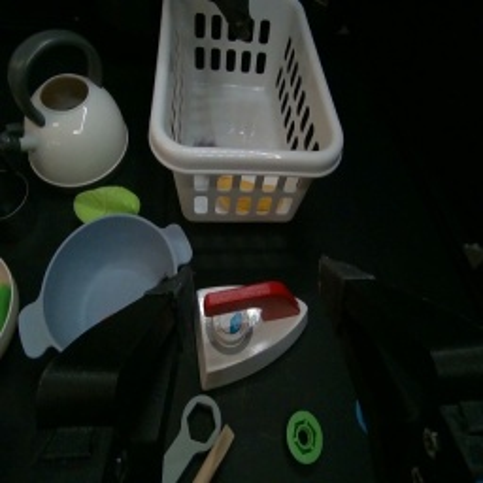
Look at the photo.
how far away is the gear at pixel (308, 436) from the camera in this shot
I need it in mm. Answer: Approximately 267 mm.
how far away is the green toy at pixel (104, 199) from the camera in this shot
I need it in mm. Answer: Approximately 335 mm.
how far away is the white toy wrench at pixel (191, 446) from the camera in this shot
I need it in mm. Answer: Approximately 250 mm.
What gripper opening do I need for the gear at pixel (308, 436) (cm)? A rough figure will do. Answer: Just about 3 cm.
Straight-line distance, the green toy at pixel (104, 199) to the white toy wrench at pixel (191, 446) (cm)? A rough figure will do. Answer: Roughly 22 cm in a straight line.
